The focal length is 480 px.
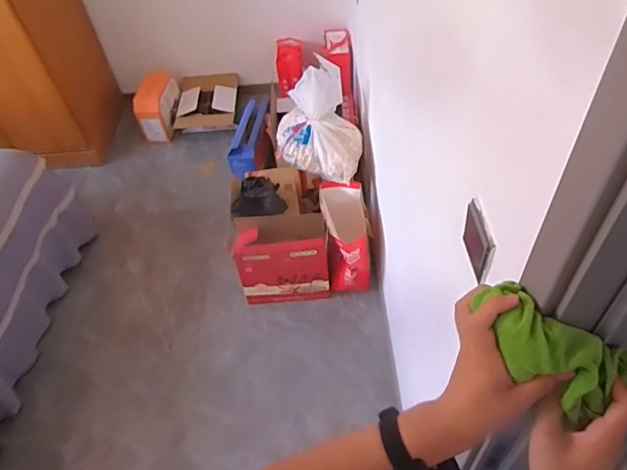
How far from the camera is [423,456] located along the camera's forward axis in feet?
1.486

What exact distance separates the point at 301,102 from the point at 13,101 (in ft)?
3.747

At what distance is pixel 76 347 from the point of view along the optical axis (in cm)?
166.8

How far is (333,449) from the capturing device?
18.90 inches

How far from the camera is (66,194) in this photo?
1.801m

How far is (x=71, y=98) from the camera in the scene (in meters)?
2.124

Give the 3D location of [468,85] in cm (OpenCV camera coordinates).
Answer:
(49.5, -47.5, 150.2)

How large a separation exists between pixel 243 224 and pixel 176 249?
0.400 meters

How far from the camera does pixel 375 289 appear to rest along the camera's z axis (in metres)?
1.659

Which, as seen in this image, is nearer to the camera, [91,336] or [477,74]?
[477,74]

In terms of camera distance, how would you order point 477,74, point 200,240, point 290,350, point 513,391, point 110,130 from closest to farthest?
point 513,391
point 477,74
point 290,350
point 200,240
point 110,130

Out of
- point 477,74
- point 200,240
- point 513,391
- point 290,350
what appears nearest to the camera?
point 513,391

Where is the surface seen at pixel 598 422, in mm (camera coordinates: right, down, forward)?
(255, 168, 414)

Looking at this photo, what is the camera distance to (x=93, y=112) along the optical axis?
2195mm

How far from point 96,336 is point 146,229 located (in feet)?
1.539

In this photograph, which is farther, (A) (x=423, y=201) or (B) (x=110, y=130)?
(B) (x=110, y=130)

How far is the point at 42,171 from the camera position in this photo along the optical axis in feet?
5.598

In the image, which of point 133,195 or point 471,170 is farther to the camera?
point 133,195

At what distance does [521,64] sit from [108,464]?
1.680 metres

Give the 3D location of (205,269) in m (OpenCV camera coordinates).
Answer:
(-0.405, 0.129, 1.838)

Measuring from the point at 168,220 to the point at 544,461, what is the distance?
5.984ft

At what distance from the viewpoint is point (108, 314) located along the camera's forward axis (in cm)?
174.2

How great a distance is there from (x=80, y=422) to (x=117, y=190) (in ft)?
3.184
